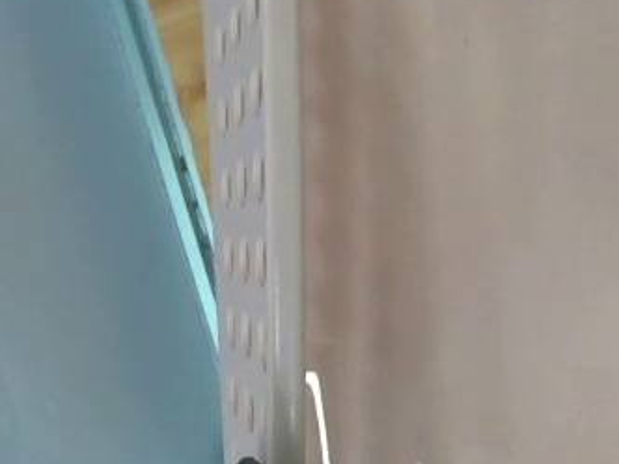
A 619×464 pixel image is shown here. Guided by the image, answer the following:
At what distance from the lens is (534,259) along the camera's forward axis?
213mm

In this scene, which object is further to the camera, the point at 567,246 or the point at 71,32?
the point at 71,32

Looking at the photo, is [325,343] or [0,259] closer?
[325,343]

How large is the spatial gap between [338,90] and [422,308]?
0.06 m

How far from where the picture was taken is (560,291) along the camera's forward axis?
21.5cm

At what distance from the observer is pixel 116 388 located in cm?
40.2

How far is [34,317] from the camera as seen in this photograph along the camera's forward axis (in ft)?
1.19

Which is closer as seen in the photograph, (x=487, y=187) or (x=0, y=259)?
(x=487, y=187)

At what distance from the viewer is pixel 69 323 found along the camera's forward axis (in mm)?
380

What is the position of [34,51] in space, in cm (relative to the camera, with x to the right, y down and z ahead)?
(-12.6, -8.2, 37.5)

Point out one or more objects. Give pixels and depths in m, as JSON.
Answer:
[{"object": "pink basket", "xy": [537, 191], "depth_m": 0.214}]

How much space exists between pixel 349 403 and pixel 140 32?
25.4 cm

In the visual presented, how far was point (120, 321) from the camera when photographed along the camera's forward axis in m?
0.41

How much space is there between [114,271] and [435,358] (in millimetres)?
242

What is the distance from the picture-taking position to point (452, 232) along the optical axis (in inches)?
8.13

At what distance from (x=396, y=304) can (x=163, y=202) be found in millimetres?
253

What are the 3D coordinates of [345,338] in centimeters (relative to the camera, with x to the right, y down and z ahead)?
(0.9, 2.6, 19.7)

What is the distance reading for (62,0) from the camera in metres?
0.39
